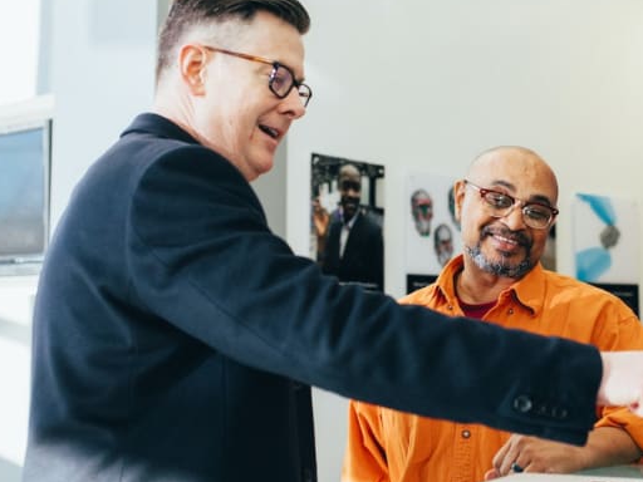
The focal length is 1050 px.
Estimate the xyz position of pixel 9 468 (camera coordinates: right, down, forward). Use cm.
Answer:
(-129, 95, 446)

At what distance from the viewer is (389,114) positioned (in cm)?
487

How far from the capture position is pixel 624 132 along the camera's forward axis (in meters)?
5.82

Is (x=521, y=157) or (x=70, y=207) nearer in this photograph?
(x=70, y=207)

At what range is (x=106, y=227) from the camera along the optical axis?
4.29ft

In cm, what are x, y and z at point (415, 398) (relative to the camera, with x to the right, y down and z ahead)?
(10, 17, 113)

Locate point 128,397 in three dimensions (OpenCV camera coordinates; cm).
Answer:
(-24, 20, 133)

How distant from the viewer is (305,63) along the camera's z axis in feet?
15.0

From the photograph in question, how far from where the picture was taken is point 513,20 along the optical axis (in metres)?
5.39

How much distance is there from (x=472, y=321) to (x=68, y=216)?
556mm

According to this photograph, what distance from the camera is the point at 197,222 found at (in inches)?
48.1

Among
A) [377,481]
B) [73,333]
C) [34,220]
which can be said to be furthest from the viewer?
[34,220]

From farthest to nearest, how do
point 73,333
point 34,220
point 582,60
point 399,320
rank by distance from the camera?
point 582,60, point 34,220, point 73,333, point 399,320

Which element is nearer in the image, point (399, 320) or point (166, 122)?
point (399, 320)

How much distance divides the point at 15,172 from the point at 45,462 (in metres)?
3.39

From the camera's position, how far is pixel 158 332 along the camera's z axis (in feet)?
4.34

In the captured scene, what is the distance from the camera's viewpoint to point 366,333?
1.13 metres

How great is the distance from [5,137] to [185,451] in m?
3.63

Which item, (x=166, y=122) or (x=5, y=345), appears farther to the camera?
(x=5, y=345)

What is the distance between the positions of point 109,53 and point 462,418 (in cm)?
311

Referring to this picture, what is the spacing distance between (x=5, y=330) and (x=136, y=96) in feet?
4.33

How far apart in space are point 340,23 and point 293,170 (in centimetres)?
75

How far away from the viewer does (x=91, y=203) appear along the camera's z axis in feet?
4.39
